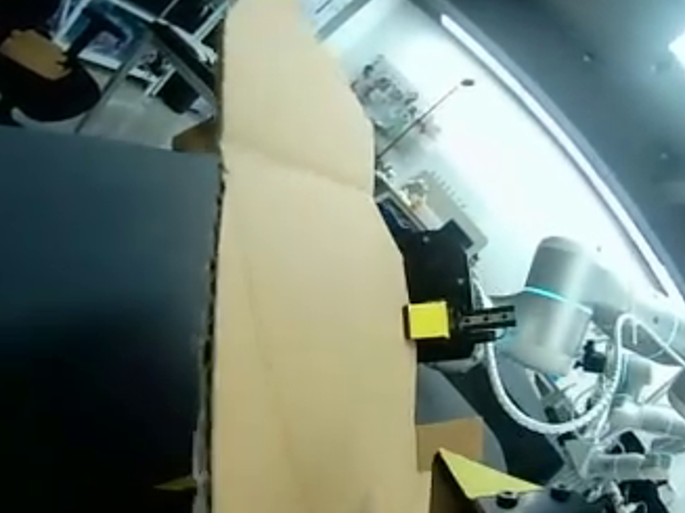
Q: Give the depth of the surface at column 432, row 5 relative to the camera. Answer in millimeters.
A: 4283 millimeters
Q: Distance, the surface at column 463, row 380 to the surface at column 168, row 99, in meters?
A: 3.189 meters
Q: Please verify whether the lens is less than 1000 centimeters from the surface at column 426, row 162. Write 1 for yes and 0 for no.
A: 1
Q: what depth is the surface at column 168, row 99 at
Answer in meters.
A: 3.254 meters
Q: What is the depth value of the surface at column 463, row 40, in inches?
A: 165.5 inches
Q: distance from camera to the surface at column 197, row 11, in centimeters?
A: 281.3 centimeters
